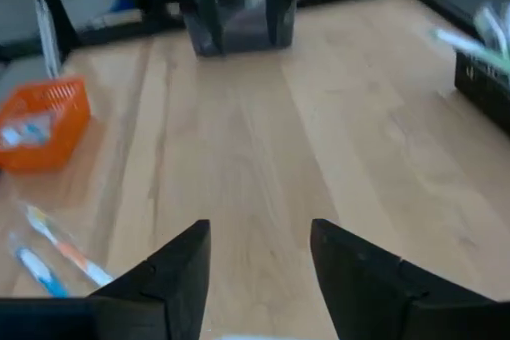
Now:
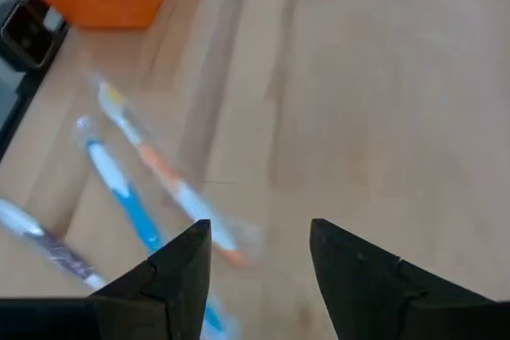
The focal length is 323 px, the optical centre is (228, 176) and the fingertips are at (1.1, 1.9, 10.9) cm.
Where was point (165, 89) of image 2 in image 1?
[77, 205]
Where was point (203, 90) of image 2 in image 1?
[105, 201]
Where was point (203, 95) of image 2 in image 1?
[105, 205]
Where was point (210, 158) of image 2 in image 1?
[111, 244]
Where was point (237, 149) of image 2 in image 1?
[129, 235]
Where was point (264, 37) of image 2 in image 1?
[145, 163]
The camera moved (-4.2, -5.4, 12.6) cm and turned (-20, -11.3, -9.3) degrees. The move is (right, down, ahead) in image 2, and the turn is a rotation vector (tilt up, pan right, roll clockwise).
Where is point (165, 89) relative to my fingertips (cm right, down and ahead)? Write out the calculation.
In image 1: (77, 205)
Lens distortion: small
Without the rotation = (77, 205) rotated by (20, 11.3, 9.3) degrees = (151, 73)
Parallax in y = 73 − 89 = -16 px
Pixels from centre = 73 − 176 = -103 px
Depth = (focal length × move down − pixels from centre × move ahead) ÷ parallax = (323 × (-5.4) − (-103) × 12.6) ÷ (-16) = (-1744.2 − (-1297.8)) ÷ (-16) = -446.4 ÷ (-16) = 27.9 cm
Right of the camera = (x − centre x) × depth ÷ focal length = (165 − 228) × 27.9 ÷ 323 = -5.4 cm
Down from the camera = (y − centre y) × depth ÷ focal length = (89 − 176) × 27.9 ÷ 323 = -7.5 cm
From the fingertips = (right, down, depth) − fingertips = (-5.4, -7.5, 27.9) − (1.1, 1.9, 10.9) = (-6.5, -9.4, 17.0) cm
Between the fingers? no
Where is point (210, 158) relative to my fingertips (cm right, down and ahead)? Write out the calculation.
In image 1: (111, 244)
Lens distortion: small
Without the rotation = (111, 244) rotated by (20, 11.3, 9.3) degrees = (180, 116)
Parallax in y = 116 − 158 = -42 px
Pixels from centre = 116 − 176 = -60 px
Depth = (focal length × move down − pixels from centre × move ahead) ÷ parallax = (323 × (-5.4) − (-60) × 12.6) ÷ (-42) = (-1744.2 − (-756)) ÷ (-42) = -988.2 ÷ (-42) = 23.5 cm
Right of the camera = (x − centre x) × depth ÷ focal length = (210 − 228) × 23.5 ÷ 323 = -1.3 cm
Down from the camera = (y − centre y) × depth ÷ focal length = (158 − 176) × 23.5 ÷ 323 = -1.3 cm
From the fingertips = (right, down, depth) − fingertips = (-1.3, -1.3, 23.5) − (1.1, 1.9, 10.9) = (-2.4, -3.2, 12.6) cm
Between the fingers? no
